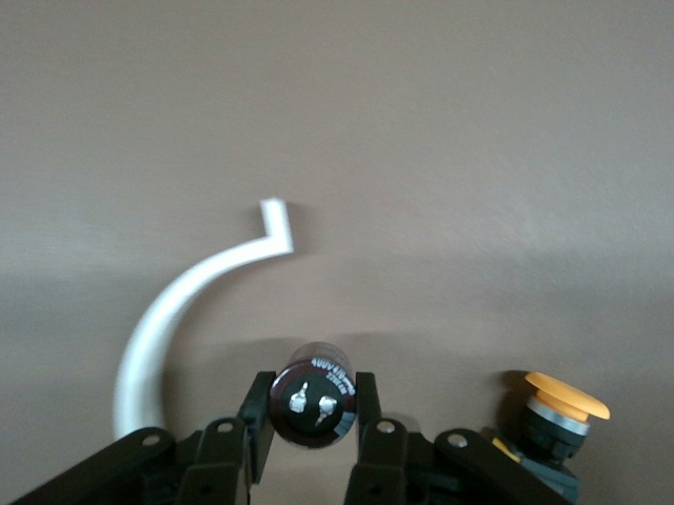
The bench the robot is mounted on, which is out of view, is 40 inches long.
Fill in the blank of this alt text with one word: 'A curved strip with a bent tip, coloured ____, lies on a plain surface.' White
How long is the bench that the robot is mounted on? 40 inches
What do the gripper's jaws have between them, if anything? They have a round item with a dark end bearing pale lettering and small pictures.
Tell me if the point located at (x=311, y=392) is nearer to the camera than 0.3 m. Return a boolean. true
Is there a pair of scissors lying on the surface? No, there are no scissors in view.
